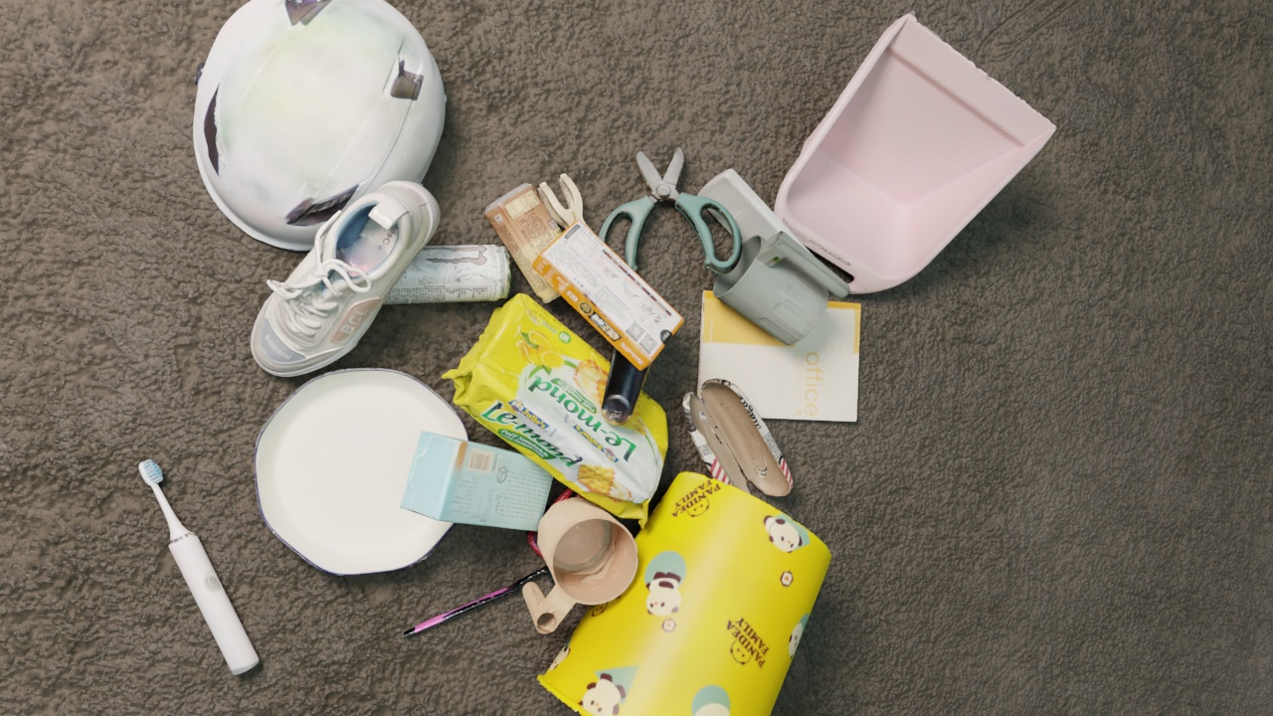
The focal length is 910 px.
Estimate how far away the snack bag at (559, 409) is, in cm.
92.5
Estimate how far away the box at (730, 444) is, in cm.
101.3
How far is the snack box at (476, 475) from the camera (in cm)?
89.0
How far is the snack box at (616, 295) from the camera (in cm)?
91.9
